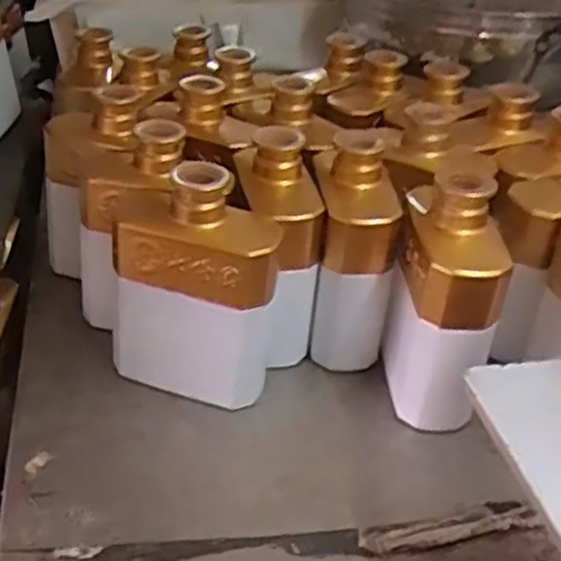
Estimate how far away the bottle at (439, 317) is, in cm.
51.5
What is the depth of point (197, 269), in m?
0.498
